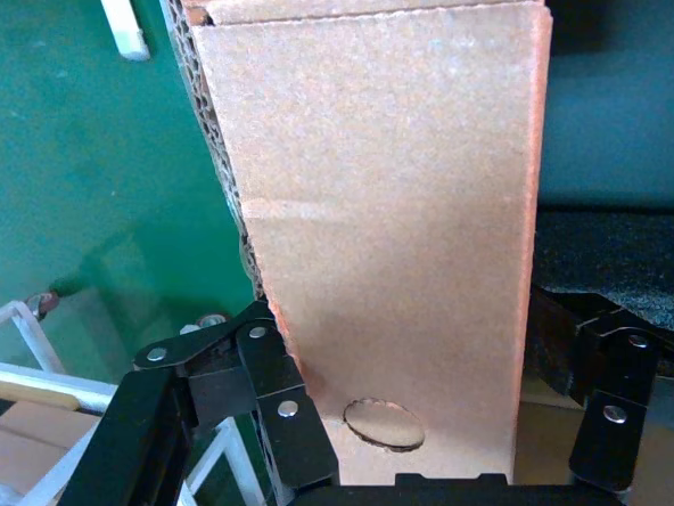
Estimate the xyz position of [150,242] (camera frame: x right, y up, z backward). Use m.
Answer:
(-0.404, 0.024, -1.128)

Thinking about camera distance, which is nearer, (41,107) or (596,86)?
(596,86)

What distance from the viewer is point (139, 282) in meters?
1.244

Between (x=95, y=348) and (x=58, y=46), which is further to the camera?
(x=95, y=348)

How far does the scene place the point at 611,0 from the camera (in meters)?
0.286

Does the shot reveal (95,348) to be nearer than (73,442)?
No

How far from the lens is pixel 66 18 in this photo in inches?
32.78

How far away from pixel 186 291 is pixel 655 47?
3.550 feet

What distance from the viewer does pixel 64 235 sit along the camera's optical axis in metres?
1.229

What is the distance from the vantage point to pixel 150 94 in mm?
864

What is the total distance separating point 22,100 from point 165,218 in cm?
33.2

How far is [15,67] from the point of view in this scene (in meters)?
0.943

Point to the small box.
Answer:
[389,201]

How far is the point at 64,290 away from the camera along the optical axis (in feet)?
4.605

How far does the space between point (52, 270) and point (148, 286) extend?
30.7 centimetres

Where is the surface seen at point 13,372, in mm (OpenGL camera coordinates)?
(-690, -255, -1124)

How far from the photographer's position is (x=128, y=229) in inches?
44.44

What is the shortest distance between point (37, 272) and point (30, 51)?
690mm
